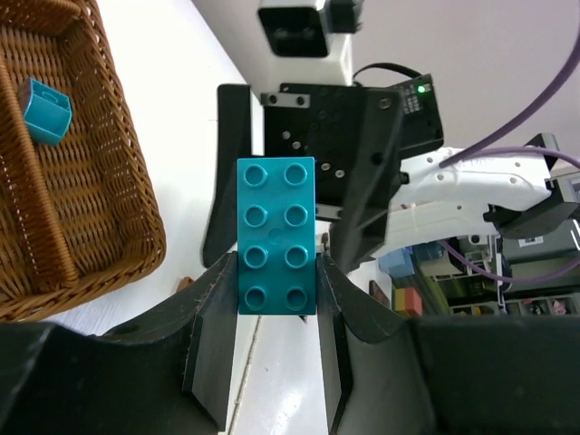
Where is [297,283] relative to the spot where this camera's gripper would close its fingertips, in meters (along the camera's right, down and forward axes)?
(0.009, 0.007, -0.009)

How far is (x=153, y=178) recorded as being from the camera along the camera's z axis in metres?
0.450

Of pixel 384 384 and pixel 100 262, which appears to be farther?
pixel 100 262

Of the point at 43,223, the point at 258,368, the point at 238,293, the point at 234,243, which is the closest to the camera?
the point at 238,293

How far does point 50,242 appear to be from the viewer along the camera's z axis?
0.920ft

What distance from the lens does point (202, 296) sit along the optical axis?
9.7 centimetres

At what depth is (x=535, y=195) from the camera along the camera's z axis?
15.49 inches

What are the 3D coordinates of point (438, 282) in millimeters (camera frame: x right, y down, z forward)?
(2085, 925, 5089)

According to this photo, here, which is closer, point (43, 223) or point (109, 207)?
point (43, 223)

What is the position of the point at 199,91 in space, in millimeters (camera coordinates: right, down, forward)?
(-150, -203, 570)

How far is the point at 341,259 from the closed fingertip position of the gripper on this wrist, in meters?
0.054

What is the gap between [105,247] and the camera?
36.4cm

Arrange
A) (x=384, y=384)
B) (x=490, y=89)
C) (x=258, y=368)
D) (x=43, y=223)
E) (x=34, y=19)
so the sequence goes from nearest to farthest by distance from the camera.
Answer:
(x=384, y=384)
(x=43, y=223)
(x=34, y=19)
(x=258, y=368)
(x=490, y=89)

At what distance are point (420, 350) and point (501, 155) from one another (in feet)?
1.393

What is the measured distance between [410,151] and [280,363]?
0.420 meters

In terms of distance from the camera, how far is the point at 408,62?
2.214 feet

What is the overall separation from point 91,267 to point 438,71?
0.672 metres

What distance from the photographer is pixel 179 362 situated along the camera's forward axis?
0.067 m

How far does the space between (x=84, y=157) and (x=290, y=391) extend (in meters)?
0.466

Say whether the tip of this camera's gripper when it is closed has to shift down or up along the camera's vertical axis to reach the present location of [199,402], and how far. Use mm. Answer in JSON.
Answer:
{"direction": "down", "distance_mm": 24}

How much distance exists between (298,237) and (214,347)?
0.058m

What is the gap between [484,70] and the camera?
2.177 ft

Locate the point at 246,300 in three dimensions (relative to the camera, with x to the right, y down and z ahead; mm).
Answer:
(-18, 33, 140)

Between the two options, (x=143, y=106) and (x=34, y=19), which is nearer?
(x=34, y=19)

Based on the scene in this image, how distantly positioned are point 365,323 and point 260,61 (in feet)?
2.413

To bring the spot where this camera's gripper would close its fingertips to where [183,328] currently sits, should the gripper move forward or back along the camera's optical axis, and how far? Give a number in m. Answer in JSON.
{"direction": "back", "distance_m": 0.076}

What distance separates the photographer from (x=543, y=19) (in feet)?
1.929
